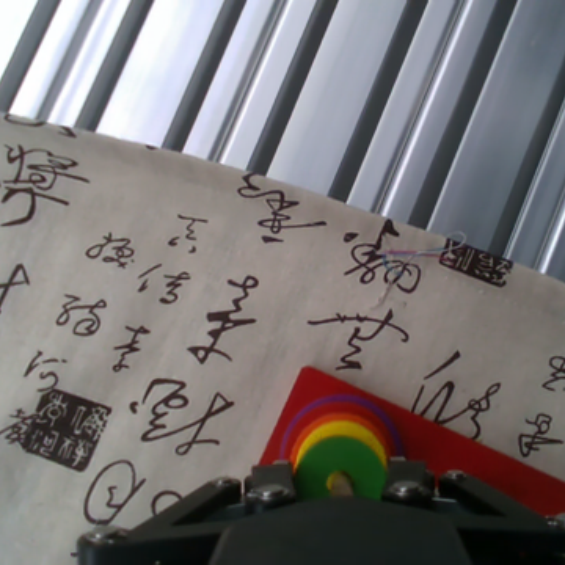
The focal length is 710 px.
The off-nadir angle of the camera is 5 degrees.
